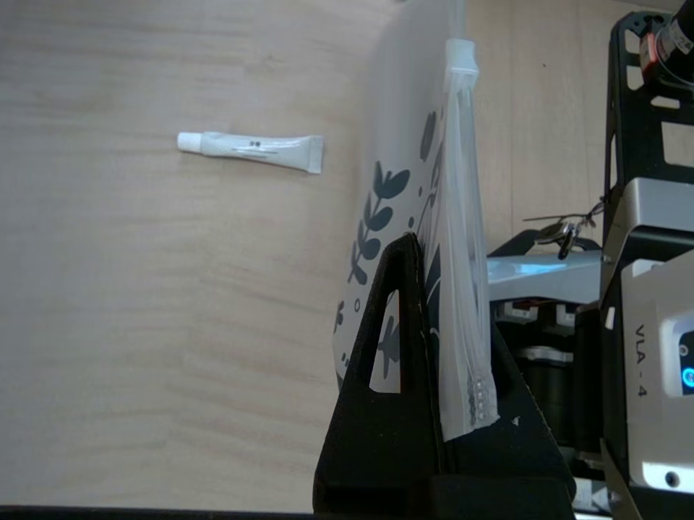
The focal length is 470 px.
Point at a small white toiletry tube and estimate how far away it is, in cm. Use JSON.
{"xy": [251, 147], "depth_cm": 24.8}
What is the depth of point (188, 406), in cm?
21.1
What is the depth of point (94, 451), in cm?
20.1
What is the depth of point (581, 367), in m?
0.518
